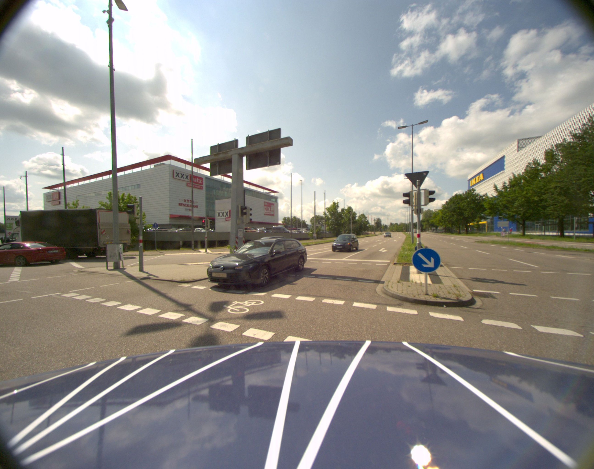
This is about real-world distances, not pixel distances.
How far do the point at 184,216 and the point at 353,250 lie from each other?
7197 cm

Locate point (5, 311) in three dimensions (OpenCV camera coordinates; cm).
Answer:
(-714, 182, 509)

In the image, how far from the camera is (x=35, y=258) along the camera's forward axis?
1197 centimetres

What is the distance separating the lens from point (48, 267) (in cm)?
1248

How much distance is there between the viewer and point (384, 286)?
7.76 m

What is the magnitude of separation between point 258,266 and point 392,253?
1643 centimetres

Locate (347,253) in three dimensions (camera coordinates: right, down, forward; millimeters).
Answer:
(4231, 1378, 17700)

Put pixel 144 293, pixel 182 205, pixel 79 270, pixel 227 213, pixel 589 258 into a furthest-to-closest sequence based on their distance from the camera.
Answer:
pixel 182 205
pixel 227 213
pixel 589 258
pixel 79 270
pixel 144 293

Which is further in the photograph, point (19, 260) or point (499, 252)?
point (499, 252)

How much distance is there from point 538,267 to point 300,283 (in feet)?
42.6

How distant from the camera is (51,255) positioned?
1246 cm

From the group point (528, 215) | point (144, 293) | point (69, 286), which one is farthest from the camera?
point (528, 215)

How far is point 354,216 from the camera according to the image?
71064 millimetres

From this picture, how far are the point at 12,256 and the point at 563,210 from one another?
191 feet

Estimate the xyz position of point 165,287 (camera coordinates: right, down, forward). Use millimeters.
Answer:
(-4696, 1781, 7381)

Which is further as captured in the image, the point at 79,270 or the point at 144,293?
the point at 79,270

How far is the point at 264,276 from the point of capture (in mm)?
6528

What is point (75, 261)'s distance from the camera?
15511 mm

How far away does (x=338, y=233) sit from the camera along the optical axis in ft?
191

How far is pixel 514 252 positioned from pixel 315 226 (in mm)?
28178

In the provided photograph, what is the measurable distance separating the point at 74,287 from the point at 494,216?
232 ft

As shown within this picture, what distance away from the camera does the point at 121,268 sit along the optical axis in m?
11.0

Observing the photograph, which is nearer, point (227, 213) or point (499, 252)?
point (499, 252)
